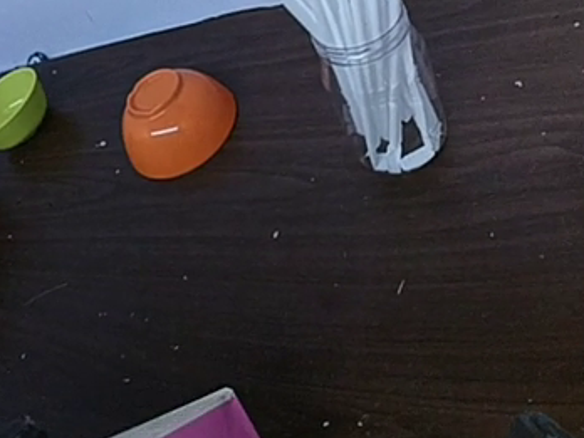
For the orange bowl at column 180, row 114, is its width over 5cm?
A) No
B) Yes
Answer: B) Yes
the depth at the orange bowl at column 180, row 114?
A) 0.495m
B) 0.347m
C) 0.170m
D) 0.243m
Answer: A) 0.495m
